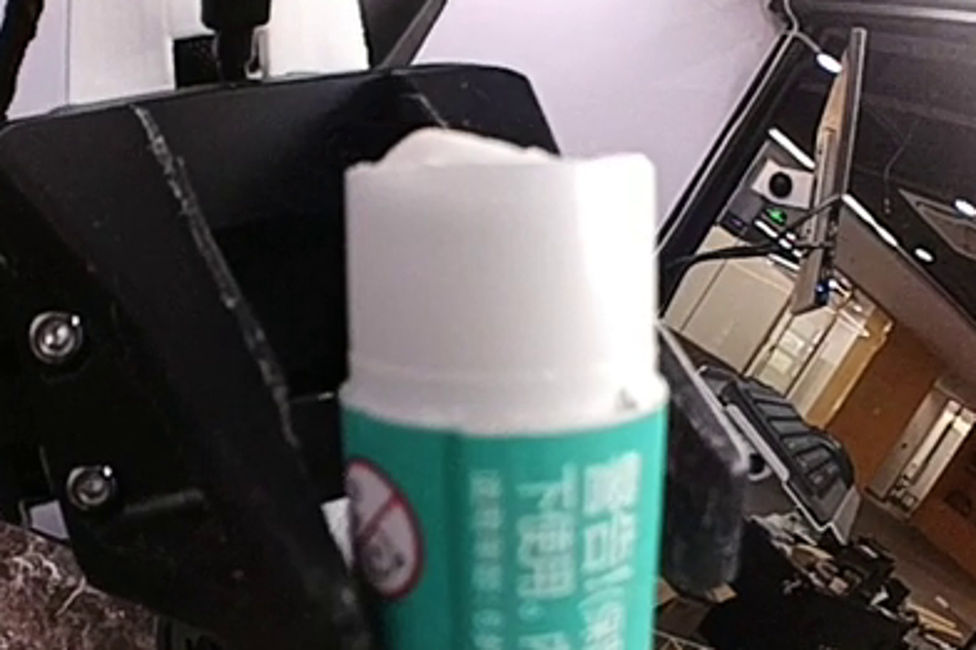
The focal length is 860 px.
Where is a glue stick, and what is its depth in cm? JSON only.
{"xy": [504, 397], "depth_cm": 4.8}
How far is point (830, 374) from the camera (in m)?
5.156
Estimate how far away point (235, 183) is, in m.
0.116
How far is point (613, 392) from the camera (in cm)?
5.0
